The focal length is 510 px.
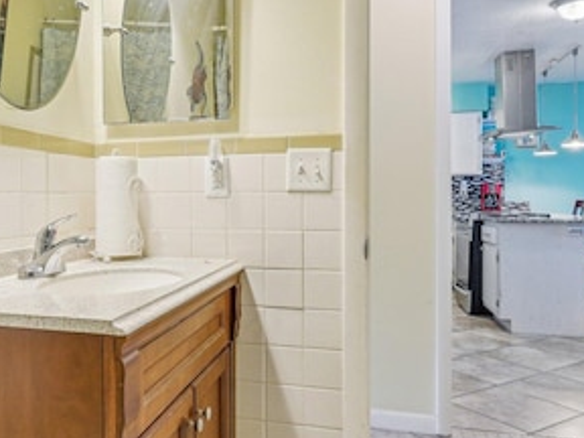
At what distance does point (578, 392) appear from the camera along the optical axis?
3.02 metres

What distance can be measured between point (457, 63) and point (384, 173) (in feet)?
13.4

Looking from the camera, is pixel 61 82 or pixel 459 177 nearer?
pixel 61 82

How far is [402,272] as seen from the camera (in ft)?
8.12

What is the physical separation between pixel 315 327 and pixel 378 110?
139 cm

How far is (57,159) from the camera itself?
1306 millimetres

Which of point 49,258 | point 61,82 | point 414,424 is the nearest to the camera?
point 49,258

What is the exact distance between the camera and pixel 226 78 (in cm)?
142

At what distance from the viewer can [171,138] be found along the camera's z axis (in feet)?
4.78

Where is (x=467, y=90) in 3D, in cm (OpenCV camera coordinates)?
(231, -178, 728)

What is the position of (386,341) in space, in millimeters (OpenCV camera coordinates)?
(415, 571, 2498)

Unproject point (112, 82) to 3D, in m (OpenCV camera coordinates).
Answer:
(-0.56, -0.42, 1.47)

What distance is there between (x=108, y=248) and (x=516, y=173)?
704 centimetres

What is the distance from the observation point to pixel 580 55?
18.8 ft

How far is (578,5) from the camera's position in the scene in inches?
145

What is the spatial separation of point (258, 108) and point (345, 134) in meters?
0.26

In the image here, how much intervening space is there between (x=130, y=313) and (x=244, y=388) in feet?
2.47

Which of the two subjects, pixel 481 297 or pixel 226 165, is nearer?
pixel 226 165

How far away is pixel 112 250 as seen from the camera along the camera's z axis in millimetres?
1355

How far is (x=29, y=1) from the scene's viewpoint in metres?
1.18

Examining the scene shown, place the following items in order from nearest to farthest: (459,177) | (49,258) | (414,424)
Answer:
(49,258) → (414,424) → (459,177)

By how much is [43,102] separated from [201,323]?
2.34 ft

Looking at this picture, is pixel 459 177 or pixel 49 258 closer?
pixel 49 258
